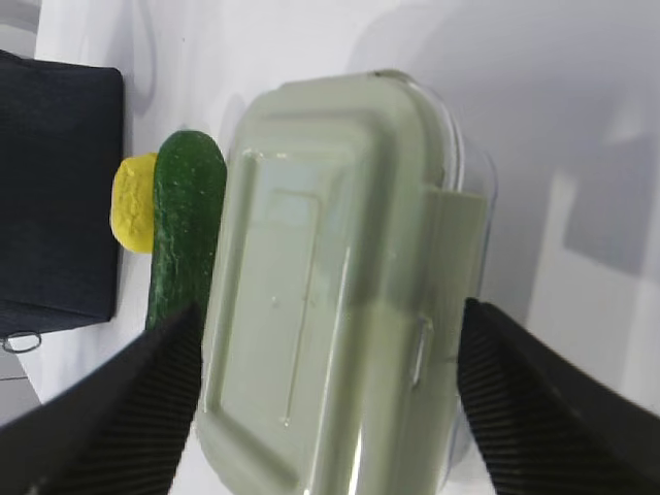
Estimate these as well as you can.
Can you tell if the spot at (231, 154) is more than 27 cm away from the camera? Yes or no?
no

